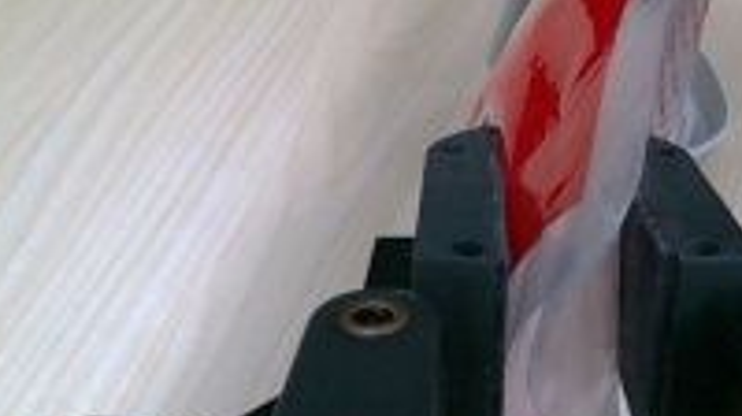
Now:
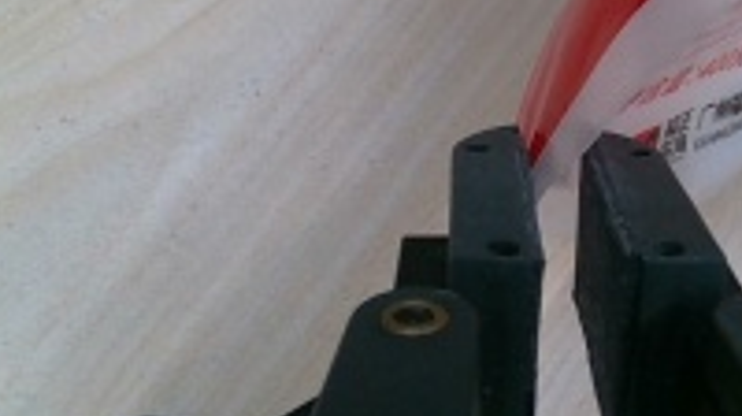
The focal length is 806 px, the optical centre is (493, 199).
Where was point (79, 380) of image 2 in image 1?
out of view
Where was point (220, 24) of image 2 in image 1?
out of view
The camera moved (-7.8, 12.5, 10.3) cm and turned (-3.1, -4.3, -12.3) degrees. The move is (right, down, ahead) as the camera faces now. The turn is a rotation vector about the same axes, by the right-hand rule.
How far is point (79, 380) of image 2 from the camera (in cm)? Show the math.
Same point in image 1: out of view, so can't triangulate
Depth ≈ 14.2 cm
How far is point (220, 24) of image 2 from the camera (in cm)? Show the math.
Same point in image 1: out of view, so can't triangulate
Depth ≈ 17.7 cm
